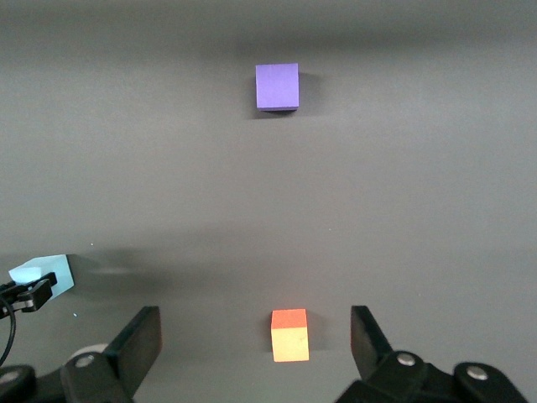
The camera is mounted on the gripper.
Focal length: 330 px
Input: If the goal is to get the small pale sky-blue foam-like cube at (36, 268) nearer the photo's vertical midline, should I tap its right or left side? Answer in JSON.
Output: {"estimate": "left"}
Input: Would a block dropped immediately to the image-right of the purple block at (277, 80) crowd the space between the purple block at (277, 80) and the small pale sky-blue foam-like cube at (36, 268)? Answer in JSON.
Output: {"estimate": "no"}
